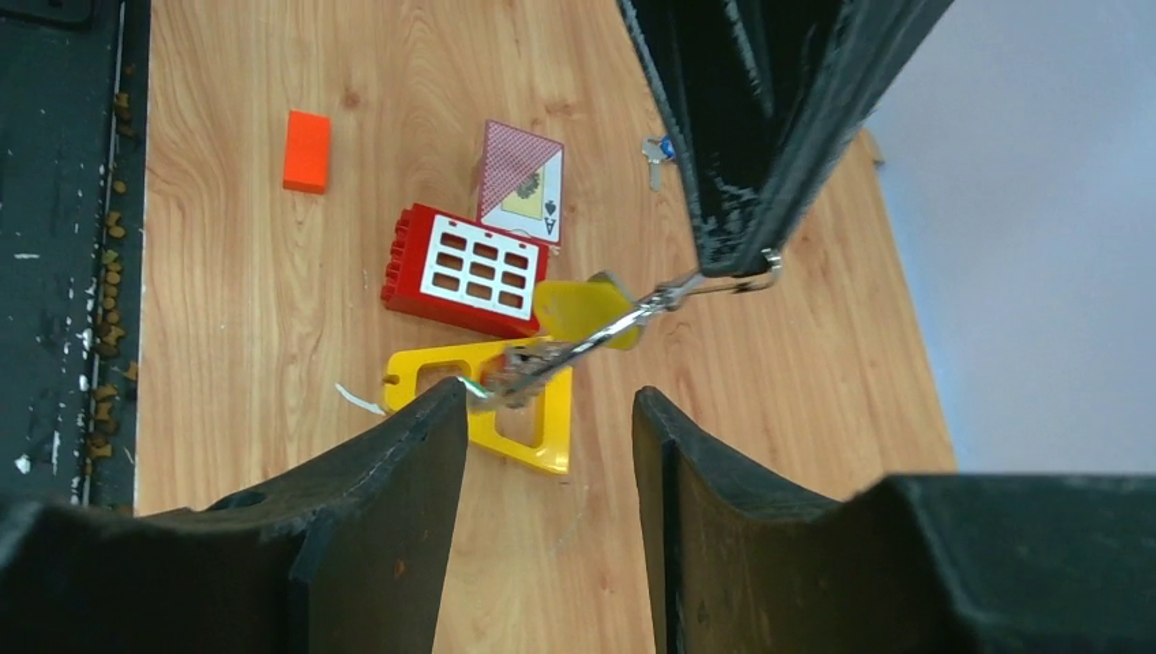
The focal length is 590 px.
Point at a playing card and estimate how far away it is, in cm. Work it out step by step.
Position in the image: (521, 180)
Edges: (478, 179), (560, 185)
Apparent span = sqrt((560 - 478)**2 + (185 - 179)**2) = 82 px
True span ~ 6.3 cm
Distance = focal length * true span / apparent span = 590 * 6.3 / 82 = 45.3 cm
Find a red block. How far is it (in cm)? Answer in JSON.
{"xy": [472, 270], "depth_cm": 37.6}
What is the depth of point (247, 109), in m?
0.368
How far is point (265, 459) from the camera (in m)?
0.321
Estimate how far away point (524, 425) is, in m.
0.398
